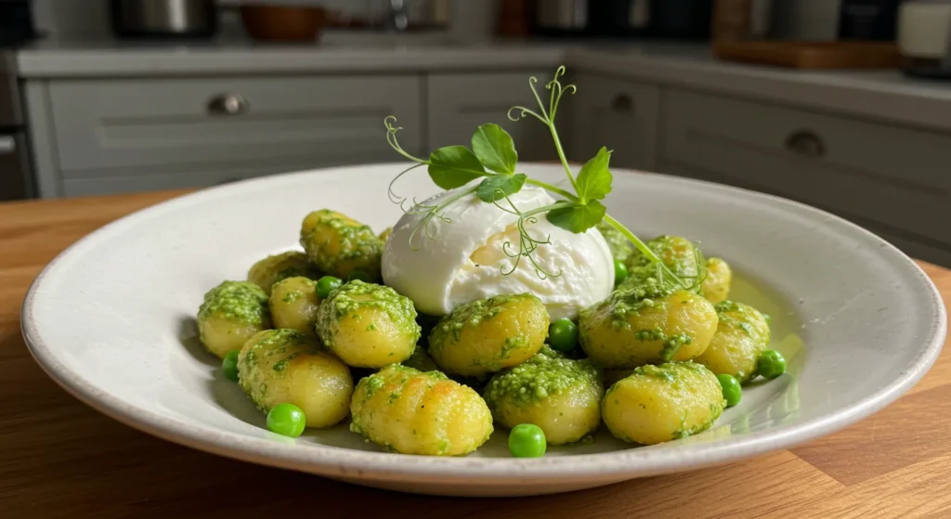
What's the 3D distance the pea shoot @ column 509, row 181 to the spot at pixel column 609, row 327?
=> approx. 0.061 m
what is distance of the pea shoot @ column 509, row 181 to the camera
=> approx. 0.395 m
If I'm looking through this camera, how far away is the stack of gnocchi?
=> approx. 0.358 m
